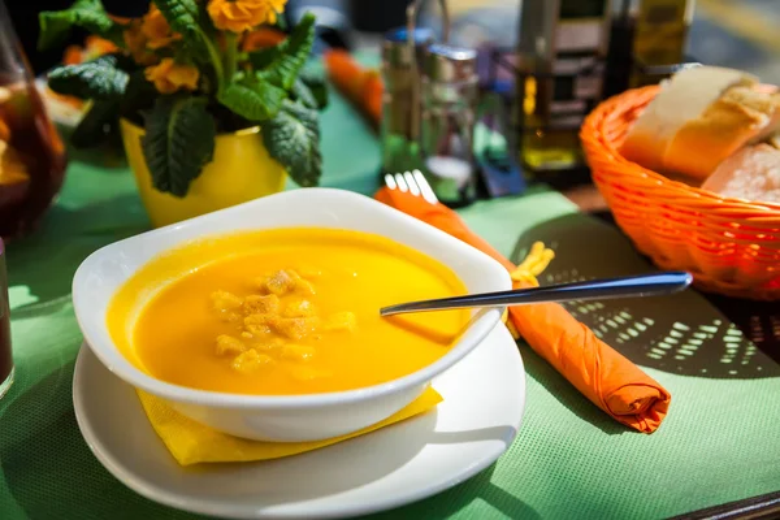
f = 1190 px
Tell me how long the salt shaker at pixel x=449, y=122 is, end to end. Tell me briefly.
Probably 9.8cm.
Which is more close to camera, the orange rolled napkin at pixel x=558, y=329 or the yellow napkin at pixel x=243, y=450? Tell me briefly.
Pretty sure it's the yellow napkin.
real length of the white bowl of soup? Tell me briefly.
I'd put the white bowl of soup at 17.8cm.
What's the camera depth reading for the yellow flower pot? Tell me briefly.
The yellow flower pot sits about 62.3cm away.
